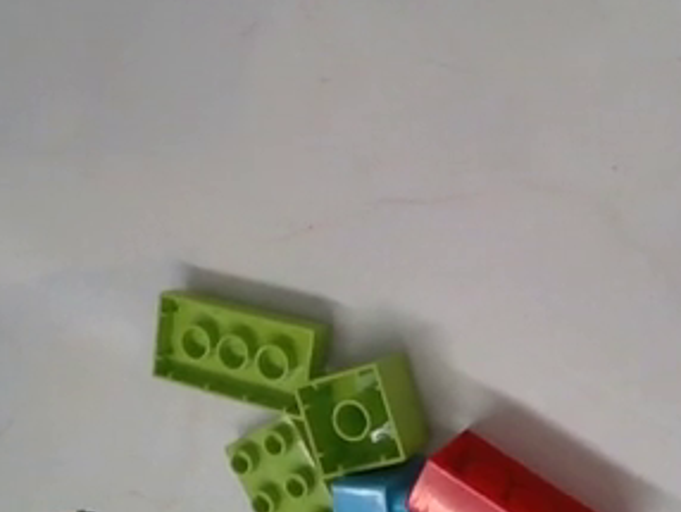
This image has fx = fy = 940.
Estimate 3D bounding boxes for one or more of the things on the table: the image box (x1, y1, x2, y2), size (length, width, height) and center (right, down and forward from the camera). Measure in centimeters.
green toy brick: [298, 355, 426, 479], [3.7, 3.2, 2.2], [1.0, 5.1, 30.8] cm

